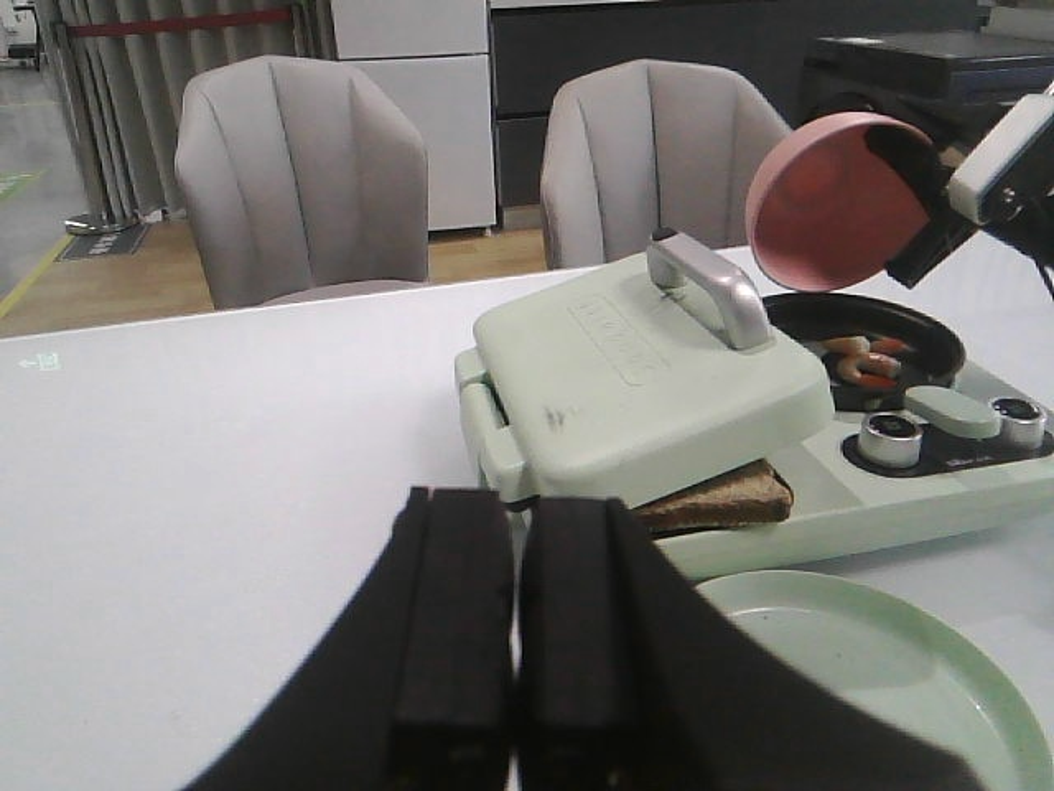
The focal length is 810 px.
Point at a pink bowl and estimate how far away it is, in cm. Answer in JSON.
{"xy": [832, 213], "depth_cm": 59.4}
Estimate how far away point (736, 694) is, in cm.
6.8
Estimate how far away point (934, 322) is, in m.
0.609
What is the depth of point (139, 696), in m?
0.417
